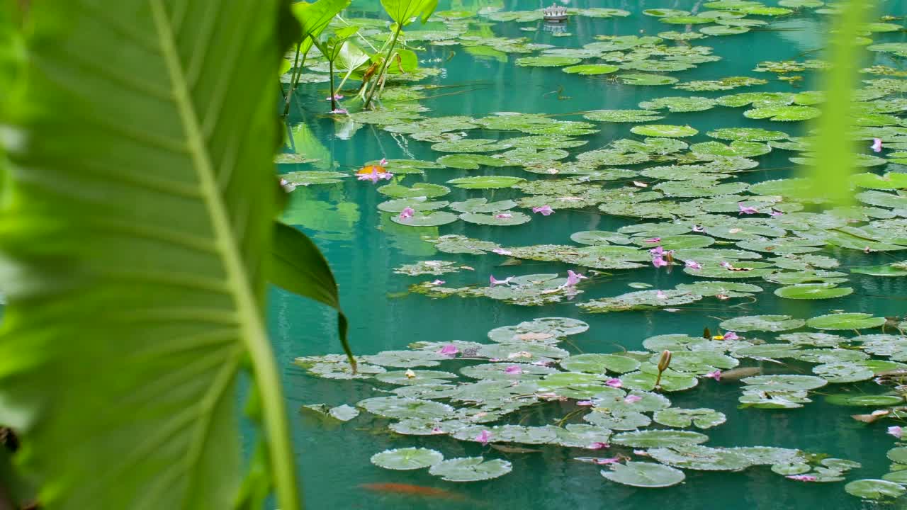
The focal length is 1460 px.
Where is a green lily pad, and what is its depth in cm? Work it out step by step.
Position in the image: (658, 438)
Edge pixels: (611, 439), (708, 438)
Apparent size = √((708 - 611)² + (439 - 438)²) = 97 px
Real size ≈ 24.1 cm
Depth = focal length × real size / apparent size = 1460 × 24.1 / 97 = 362.7 cm
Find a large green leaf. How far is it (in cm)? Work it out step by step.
Position in the image: (306, 275)
Edge pixels: (275, 224), (355, 370)
Apparent size = √((355 - 275)² + (370 - 224)²) = 166 px
Real size ≈ 23.9 cm
Depth = focal length × real size / apparent size = 1460 × 23.9 / 166 = 210.2 cm
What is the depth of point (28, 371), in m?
1.691
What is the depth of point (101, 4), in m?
1.656
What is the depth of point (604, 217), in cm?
536.8
